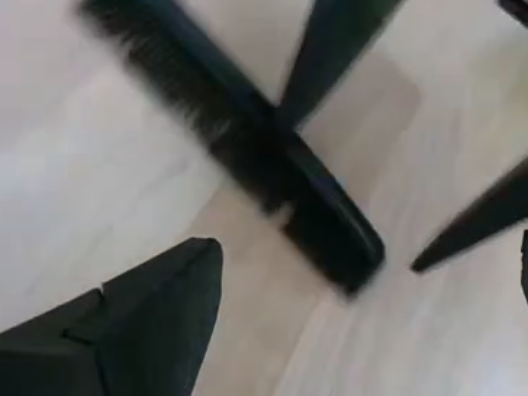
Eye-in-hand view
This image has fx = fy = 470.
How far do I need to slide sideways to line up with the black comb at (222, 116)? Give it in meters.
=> 0.044 left
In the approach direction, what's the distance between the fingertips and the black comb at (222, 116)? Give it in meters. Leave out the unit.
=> 0.053
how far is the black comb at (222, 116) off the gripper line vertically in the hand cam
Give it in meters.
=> 0.018 up
